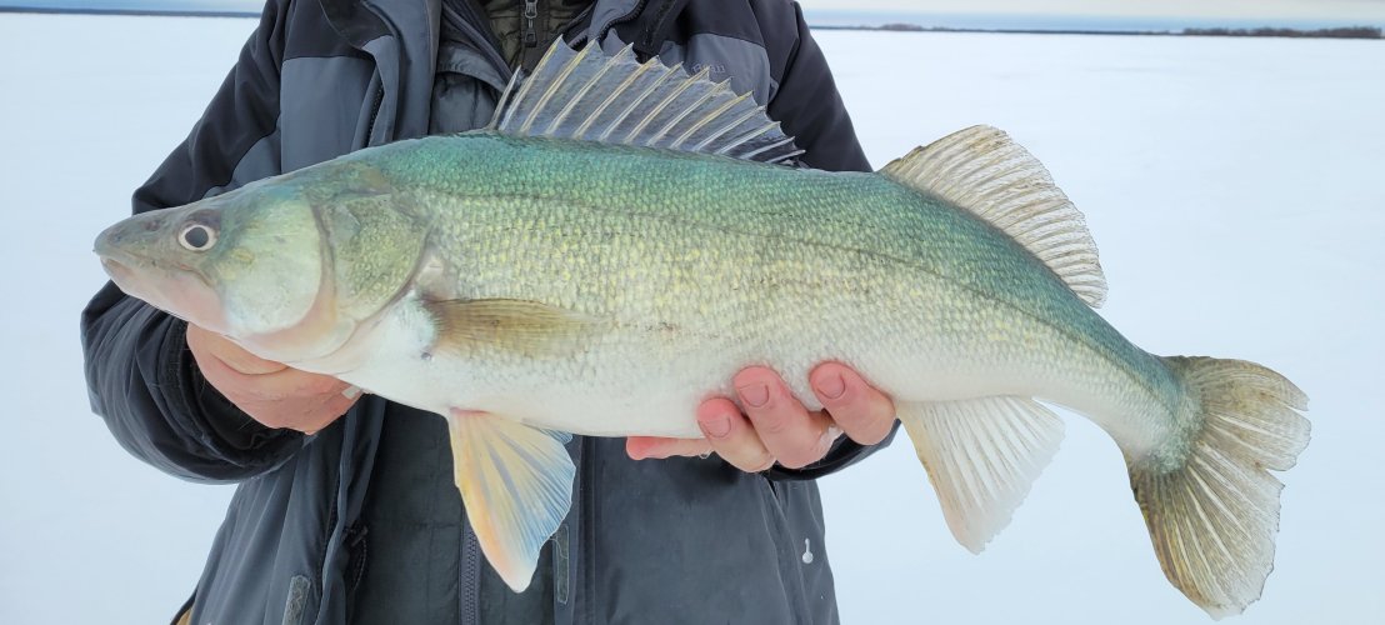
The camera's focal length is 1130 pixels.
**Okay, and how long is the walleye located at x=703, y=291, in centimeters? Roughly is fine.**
The estimated length of the walleye located at x=703, y=291 is 67 centimeters.

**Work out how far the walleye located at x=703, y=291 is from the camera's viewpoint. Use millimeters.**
Relative to the camera, the walleye located at x=703, y=291 sits at a depth of 611 millimeters.

